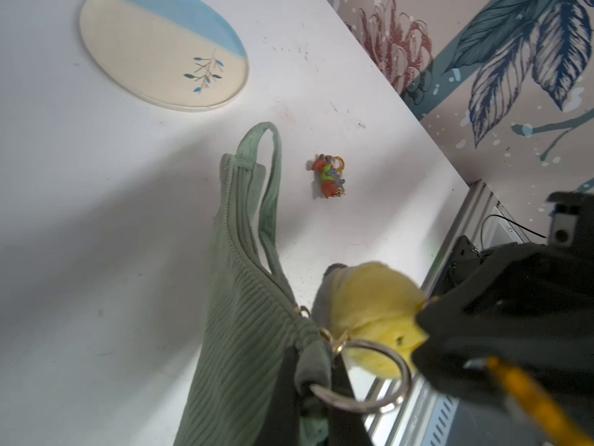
I need to know: is the surface at <264, 353> nearer the camera than the surface at <335, 19> is? Yes.
I need to know: is the surface at <587, 184> nearer the camera than the surface at <316, 376> is? No.
I need to know: is the surface at <302, 420> nearer the camera than the surface at <423, 187> is? Yes.
What's the camera's distance to the surface at <511, 54>? Give it in inches. Just the number. 18.6
